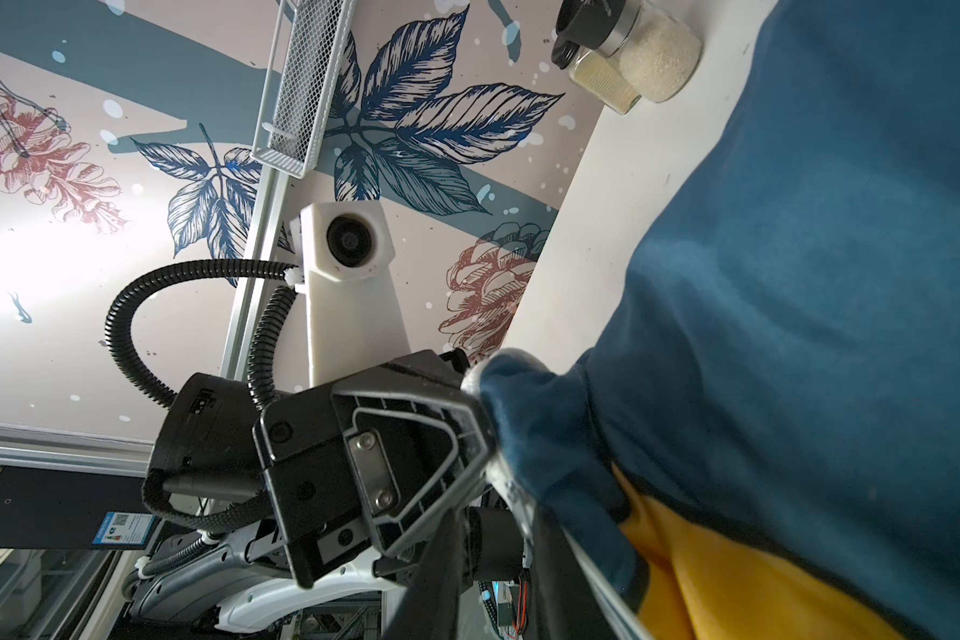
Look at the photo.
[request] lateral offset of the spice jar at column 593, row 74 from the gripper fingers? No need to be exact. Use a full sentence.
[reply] The sideways correction needed to align the end effector with the spice jar at column 593, row 74 is 10 centimetres to the right.
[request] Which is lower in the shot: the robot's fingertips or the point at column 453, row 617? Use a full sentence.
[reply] The point at column 453, row 617 is lower in the shot.
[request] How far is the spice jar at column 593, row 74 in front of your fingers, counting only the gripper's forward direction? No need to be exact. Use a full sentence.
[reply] The approach depth from the fingertips to the spice jar at column 593, row 74 is about 40 centimetres.
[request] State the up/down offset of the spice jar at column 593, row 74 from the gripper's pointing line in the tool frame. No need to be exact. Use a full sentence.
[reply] The end-effector-frame vertical offset from the gripper line to the spice jar at column 593, row 74 comes out to 13 centimetres up.
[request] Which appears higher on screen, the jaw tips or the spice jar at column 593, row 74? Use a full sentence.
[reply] The spice jar at column 593, row 74 is higher in the camera image.
